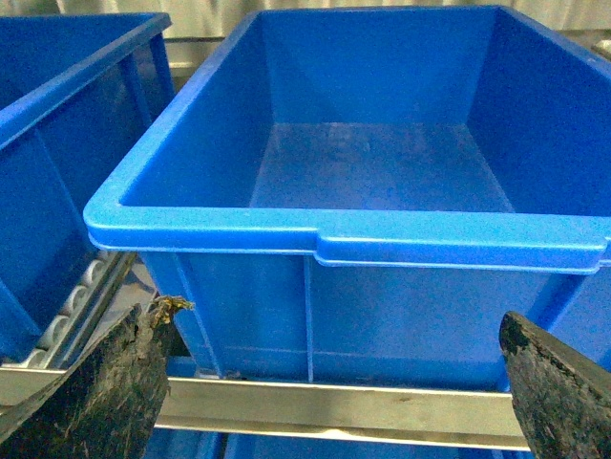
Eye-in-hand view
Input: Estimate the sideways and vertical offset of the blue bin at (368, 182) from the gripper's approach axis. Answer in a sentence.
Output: Shift 7.4 centimeters to the right and 12.4 centimeters down.
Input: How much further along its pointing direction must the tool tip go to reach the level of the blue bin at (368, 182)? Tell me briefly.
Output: Around 39.5 centimeters to go.
